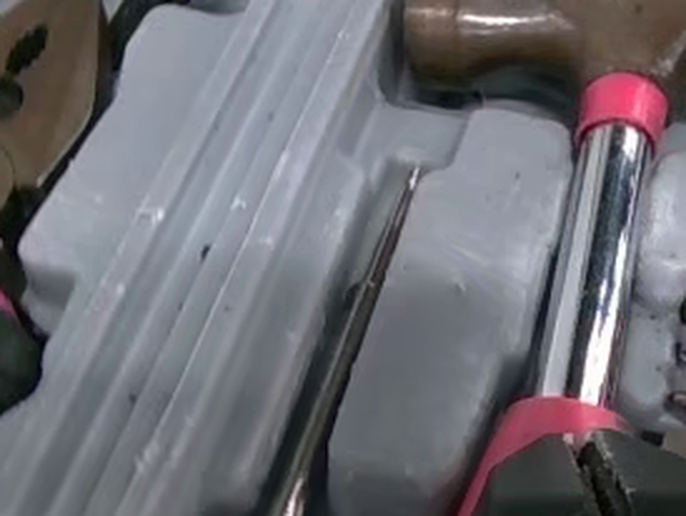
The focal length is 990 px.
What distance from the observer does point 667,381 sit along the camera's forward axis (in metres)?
0.123

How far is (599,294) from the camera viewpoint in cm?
12.5

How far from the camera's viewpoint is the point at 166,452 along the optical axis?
113mm

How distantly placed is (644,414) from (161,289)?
6.2 cm

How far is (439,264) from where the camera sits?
0.426 feet

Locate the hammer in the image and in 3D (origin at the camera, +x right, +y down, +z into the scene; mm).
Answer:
(617, 216), at (37, -6, 133)

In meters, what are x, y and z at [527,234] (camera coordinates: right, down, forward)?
(0.025, -0.003, 0.132)

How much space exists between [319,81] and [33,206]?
0.043 m

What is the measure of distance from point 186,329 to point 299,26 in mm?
56

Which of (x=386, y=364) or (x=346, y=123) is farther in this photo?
(x=346, y=123)

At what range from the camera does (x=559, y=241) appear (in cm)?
13.4

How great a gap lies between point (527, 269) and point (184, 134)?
0.051 metres

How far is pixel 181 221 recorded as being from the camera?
13.5 cm

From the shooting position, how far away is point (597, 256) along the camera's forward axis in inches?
5.08

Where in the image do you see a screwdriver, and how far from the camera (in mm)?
(296, 507), 110 mm

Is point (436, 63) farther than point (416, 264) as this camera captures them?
Yes

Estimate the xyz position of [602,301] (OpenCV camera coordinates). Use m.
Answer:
(0.033, 0.006, 0.124)

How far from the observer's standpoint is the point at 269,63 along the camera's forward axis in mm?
153

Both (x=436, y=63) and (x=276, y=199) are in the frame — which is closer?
(x=276, y=199)
